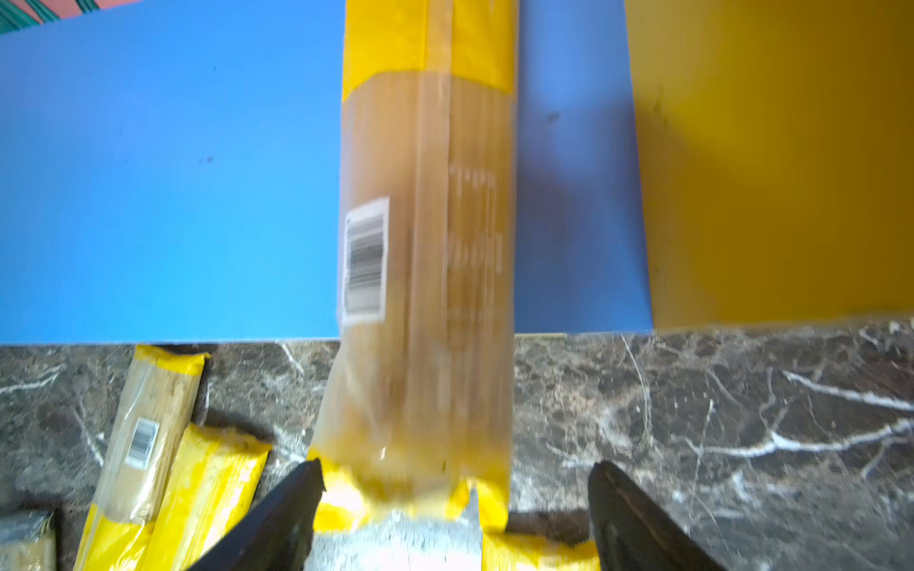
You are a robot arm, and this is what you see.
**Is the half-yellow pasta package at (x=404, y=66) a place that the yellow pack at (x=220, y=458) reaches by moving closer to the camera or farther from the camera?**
closer

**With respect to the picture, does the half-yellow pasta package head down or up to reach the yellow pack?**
down

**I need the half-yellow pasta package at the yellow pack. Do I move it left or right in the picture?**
left

